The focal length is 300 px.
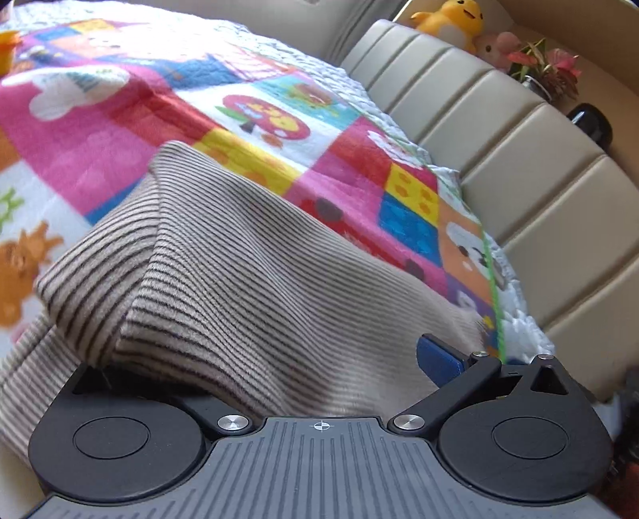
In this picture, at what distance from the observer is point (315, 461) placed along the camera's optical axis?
4.9 centimetres

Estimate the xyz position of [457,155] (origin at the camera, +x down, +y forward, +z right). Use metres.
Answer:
(-0.258, 0.625, 0.323)

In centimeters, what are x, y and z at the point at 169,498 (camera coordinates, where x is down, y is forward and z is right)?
(4.1, 3.5, -2.6)

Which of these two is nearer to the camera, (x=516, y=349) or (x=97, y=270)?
(x=97, y=270)

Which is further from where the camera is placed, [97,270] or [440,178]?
[440,178]

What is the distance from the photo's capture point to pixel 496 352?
28.2 centimetres

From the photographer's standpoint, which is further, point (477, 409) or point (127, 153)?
point (127, 153)

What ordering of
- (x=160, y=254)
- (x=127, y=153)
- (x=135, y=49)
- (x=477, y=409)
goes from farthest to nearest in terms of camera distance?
1. (x=135, y=49)
2. (x=127, y=153)
3. (x=160, y=254)
4. (x=477, y=409)

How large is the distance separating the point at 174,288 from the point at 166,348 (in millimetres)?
18

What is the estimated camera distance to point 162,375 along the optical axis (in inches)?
2.93

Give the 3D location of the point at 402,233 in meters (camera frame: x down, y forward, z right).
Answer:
(-0.035, 0.342, 0.096)

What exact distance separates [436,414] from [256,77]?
592 mm

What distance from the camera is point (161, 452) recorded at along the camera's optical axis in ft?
0.150

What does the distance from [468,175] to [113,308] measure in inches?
27.20

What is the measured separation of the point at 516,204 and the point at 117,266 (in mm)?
627

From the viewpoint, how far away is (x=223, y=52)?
46.6 cm

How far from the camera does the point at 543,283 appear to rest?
43.1 cm

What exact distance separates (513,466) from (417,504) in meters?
0.022

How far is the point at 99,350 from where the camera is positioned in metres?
0.067

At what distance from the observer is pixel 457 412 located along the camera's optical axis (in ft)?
0.216

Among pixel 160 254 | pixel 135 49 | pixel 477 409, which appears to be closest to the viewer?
pixel 477 409

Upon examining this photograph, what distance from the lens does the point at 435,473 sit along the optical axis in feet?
0.143

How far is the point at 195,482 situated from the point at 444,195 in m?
0.527
